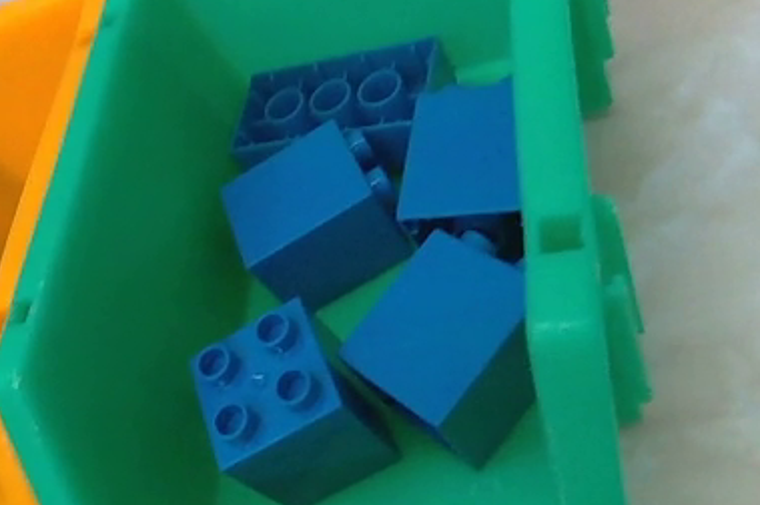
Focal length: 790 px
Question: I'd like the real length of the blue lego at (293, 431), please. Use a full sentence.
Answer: The actual length of the blue lego at (293, 431) is close to 47 millimetres.

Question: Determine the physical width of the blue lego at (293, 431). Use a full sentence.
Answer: In reality, the blue lego at (293, 431) is 33 millimetres wide.

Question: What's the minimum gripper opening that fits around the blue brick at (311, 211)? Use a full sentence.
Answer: The width across the blue brick at (311, 211) works out to 43 millimetres.

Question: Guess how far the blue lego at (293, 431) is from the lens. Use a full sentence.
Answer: In camera coordinates, the blue lego at (293, 431) has a depth of 170 millimetres.

